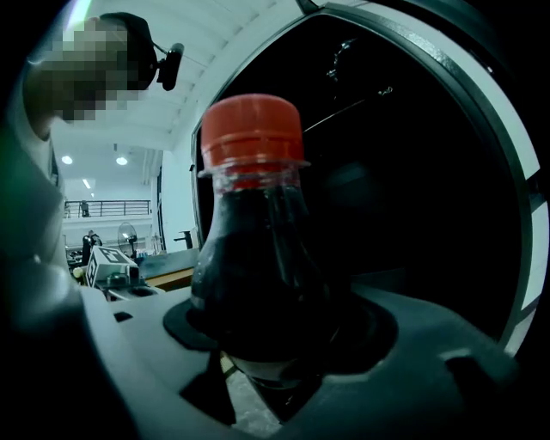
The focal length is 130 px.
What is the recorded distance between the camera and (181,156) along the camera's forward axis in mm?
1501

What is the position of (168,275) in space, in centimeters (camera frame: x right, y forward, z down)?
(-63.7, 60.2, 35.4)

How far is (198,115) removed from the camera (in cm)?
120.5

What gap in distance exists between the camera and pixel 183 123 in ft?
5.048

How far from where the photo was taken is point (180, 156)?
1.523m

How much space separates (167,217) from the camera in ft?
6.853

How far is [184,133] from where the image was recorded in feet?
4.909

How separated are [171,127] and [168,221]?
171.4 cm

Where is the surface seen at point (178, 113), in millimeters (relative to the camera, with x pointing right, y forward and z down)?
(-1589, 1474, -1670)

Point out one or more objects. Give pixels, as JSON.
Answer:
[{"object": "cola bottle", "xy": [258, 265]}]

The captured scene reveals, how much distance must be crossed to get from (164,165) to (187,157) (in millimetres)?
1810

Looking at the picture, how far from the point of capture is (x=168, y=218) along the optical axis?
1991 millimetres

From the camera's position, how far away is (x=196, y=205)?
0.214 meters

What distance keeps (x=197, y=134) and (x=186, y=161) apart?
1.570 metres
